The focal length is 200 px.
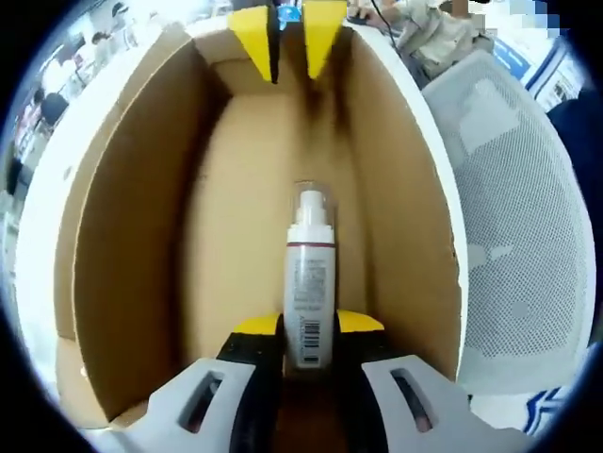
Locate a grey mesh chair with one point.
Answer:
(528, 217)

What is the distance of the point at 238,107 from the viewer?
0.17 metres

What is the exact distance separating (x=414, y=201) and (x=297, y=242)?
2.54 inches

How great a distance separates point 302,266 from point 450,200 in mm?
174

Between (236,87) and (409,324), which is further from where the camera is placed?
(236,87)

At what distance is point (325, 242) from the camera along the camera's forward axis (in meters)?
0.11

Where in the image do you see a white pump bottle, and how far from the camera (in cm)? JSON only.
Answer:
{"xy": [309, 283], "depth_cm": 10.1}

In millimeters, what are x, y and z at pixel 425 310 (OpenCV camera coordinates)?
(47, 34, 65)

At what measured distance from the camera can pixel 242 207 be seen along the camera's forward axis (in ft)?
0.46

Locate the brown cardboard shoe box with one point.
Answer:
[132, 236]

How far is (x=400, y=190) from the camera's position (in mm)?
87

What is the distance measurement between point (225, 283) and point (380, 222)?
107 mm

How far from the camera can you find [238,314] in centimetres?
11.7

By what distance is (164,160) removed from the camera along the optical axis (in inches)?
4.42

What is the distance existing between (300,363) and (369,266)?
0.08m

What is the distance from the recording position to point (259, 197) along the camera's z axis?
0.14m

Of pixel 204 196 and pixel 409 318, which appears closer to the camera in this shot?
pixel 409 318

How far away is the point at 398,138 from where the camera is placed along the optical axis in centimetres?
8.4

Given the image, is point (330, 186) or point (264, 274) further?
point (330, 186)

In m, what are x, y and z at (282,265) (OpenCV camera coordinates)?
(-0.018, 0.027, 0.131)
